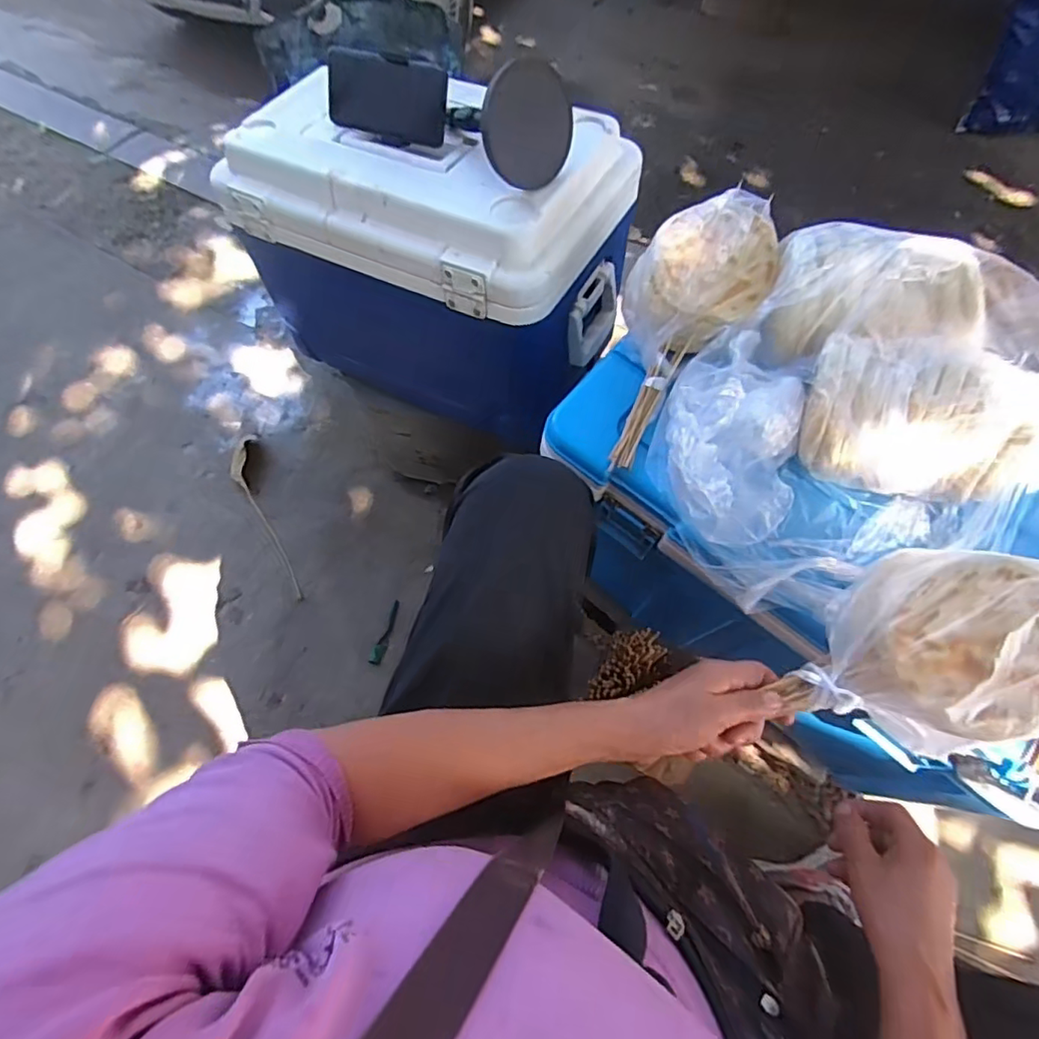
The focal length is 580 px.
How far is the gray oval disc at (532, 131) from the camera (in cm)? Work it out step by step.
Opposite edges: (526, 55), (526, 191)
True size ≈ 14.0 cm
Size in the image = 191 - 55 = 136 px
Distance from the camera = focal length × true size / size in the image = 580 × 14.0 / 136 = 59.7 cm
